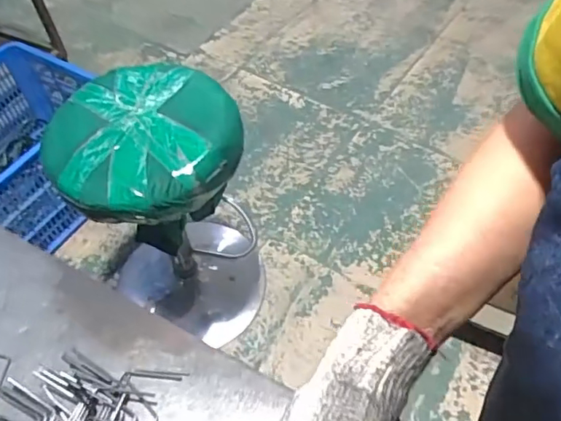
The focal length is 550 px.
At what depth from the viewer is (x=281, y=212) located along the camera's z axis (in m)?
1.49

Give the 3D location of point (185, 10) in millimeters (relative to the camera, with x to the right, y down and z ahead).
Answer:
(-355, -747, 2060)

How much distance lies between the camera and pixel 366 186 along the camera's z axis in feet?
5.02

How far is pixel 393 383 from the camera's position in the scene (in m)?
0.30

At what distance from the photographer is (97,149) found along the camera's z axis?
89.4 cm

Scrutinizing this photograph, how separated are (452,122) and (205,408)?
4.468 ft

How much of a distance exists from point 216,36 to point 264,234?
2.845ft

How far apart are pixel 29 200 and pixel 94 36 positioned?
38.02 inches

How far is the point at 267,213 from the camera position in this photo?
1.49 metres

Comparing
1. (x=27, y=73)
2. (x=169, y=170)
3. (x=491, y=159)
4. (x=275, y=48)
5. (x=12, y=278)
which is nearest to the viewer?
(x=491, y=159)

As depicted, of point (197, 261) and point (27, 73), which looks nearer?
point (197, 261)

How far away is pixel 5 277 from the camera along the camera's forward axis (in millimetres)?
596

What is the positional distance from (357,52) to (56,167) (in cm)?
124.4

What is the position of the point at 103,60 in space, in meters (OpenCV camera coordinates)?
(-0.622, -0.527, 1.944)

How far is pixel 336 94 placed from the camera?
5.697 feet

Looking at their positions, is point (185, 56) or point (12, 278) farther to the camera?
point (185, 56)

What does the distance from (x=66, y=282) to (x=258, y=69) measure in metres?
1.33

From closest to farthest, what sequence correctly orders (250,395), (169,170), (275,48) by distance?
(250,395) → (169,170) → (275,48)

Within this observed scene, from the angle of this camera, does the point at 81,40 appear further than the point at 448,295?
Yes

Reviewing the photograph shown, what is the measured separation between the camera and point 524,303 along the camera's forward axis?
0.817 ft

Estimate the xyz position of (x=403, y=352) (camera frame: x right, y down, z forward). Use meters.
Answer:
(0.069, 0.081, 0.312)

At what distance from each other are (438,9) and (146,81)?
1394 millimetres

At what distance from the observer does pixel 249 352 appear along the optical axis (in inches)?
50.21
